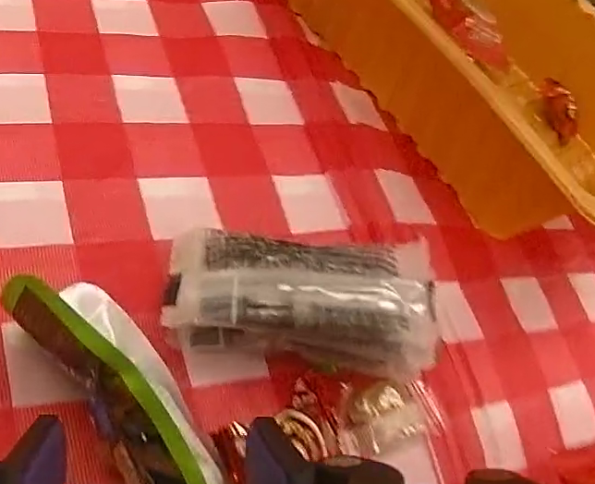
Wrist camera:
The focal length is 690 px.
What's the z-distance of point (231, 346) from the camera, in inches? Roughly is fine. It's roughly 9 inches from the lens.
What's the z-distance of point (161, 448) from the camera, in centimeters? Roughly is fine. Roughly 17 centimeters from the viewpoint.
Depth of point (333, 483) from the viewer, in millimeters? I'd say 101 millimeters.
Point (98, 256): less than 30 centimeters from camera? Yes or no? yes
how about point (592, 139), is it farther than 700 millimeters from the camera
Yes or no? no
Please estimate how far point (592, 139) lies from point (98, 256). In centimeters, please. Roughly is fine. 34 centimeters or so.
